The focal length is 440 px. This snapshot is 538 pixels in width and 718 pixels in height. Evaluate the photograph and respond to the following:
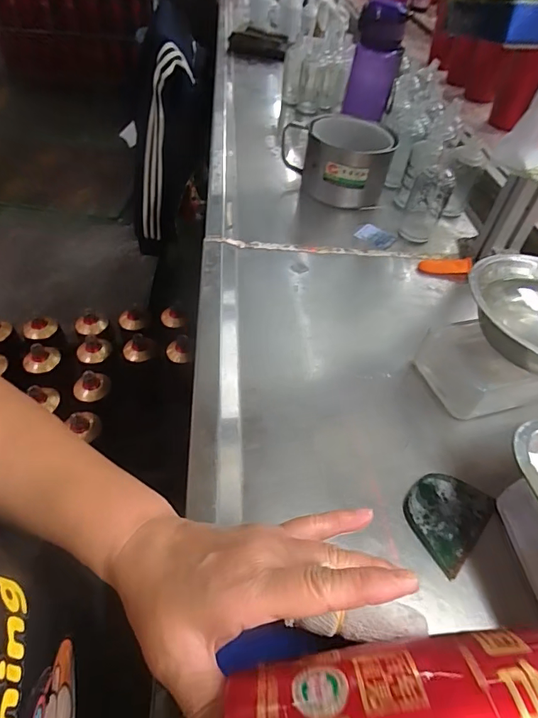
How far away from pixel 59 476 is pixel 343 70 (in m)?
0.974

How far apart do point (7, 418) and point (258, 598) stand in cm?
20.8

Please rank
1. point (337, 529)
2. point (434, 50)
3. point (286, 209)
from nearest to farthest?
point (337, 529), point (286, 209), point (434, 50)

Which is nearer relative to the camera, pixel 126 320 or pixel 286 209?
pixel 286 209

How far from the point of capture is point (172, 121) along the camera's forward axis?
105.8 cm

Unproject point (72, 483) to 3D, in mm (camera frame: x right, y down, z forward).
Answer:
(-122, 77, 270)

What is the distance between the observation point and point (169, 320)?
1.060m

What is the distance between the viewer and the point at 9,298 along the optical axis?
1.368 meters

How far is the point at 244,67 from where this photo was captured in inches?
44.38

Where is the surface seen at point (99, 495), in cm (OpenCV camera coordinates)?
(-10.4, 8.3, 26.7)

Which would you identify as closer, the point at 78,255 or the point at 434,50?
the point at 434,50

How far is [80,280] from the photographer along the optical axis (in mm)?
1425

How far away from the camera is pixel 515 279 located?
45.7 cm

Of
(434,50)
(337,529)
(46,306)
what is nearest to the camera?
(337,529)

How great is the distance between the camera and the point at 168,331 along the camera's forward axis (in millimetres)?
1047

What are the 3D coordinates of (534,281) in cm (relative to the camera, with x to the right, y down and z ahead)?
(27.8, -8.1, 45.6)

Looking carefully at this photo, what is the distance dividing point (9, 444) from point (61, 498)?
5.2 cm

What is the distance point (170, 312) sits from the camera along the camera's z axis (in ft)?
3.501

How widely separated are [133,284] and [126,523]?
129.4 centimetres

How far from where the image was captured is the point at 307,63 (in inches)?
35.32

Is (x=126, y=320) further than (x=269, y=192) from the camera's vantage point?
Yes

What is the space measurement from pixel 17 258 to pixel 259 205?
109.5 centimetres

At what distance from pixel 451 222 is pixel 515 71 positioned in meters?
0.529
